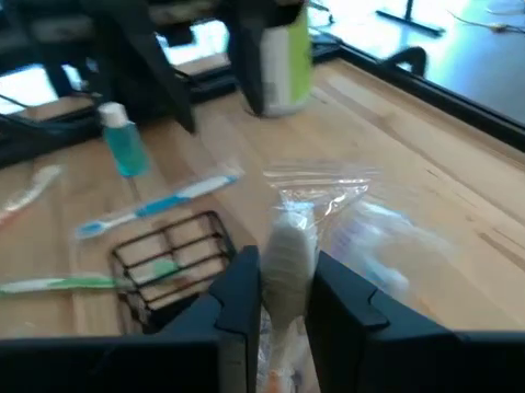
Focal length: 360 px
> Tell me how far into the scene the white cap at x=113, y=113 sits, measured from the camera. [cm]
approx. 39 centimetres
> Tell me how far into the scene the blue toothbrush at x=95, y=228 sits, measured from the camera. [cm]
approx. 38 centimetres
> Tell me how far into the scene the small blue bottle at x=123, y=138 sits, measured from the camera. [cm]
approx. 42 centimetres
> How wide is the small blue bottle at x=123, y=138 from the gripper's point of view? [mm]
approx. 40 millimetres
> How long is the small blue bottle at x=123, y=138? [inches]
approx. 4 inches
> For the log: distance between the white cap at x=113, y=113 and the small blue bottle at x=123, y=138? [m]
approx. 0.03 metres
